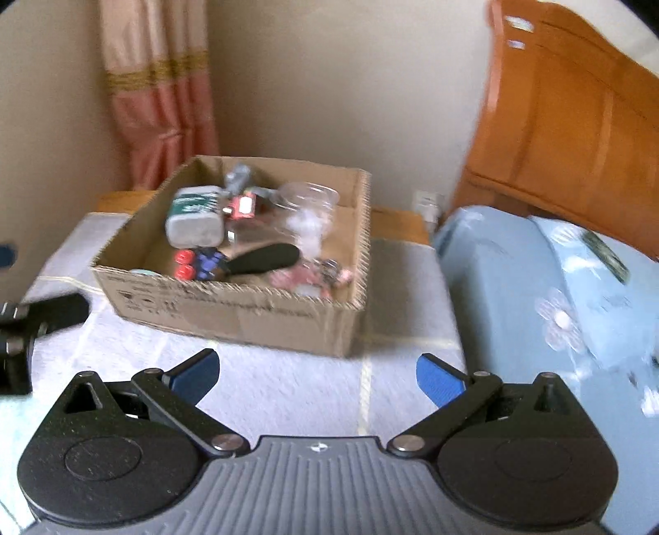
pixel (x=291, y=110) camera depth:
32 inches
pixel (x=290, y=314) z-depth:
9 inches
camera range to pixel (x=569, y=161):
21 inches
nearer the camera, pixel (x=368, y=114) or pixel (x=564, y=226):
pixel (x=564, y=226)
